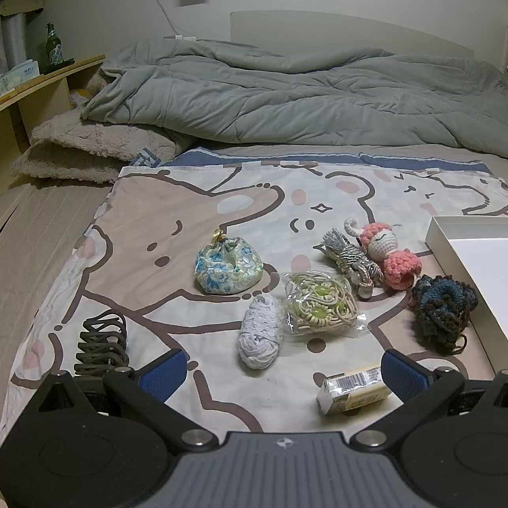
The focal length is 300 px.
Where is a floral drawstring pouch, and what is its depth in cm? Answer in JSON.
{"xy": [227, 269], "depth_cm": 37.6}
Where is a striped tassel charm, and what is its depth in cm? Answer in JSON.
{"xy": [350, 257], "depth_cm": 38.3}
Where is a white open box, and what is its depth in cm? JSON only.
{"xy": [463, 231], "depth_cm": 45.0}
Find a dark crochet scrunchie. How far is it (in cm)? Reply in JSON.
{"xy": [443, 312], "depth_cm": 30.0}
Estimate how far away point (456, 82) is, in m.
0.844
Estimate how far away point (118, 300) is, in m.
0.365
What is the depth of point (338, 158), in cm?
63.9
